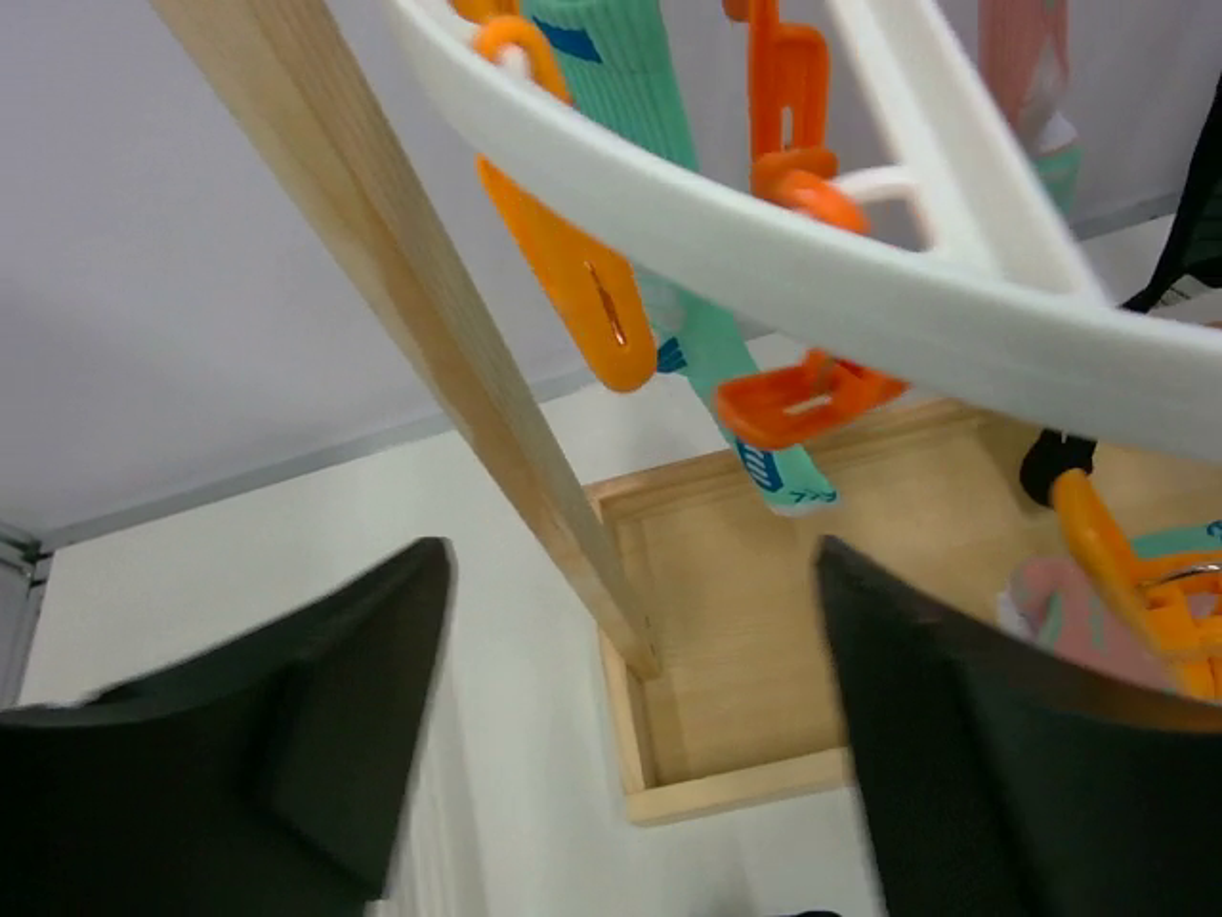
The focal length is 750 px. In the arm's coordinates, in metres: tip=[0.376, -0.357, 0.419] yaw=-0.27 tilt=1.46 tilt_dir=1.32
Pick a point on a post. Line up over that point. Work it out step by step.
Post: at (277, 62)
Going straight down, the gripper lands at: (742, 829)
Error right in the image ≈ -0.057 m
Error up in the image ≈ 0.079 m
Image right, in the arm's axes = (cos(yaw), sin(yaw)) = (cos(-0.27), sin(-0.27)) = (0.964, -0.267)
Image up, in the arm's axes = (-sin(yaw), cos(yaw)) = (0.267, 0.964)
Move = error right * image right + error up * image up = -0.057 * (0.964, -0.267) + 0.079 * (0.267, 0.964) = (-0.034, 0.091) m
Target = tip + move = (0.376, -0.357) + (-0.034, 0.091) = (0.342, -0.266) m
Length of the move = sqrt((-0.034)^2 + 0.091^2) = 0.097 m
Lined up already (within 0.02 m)? 0.097 >= 0.02, so no
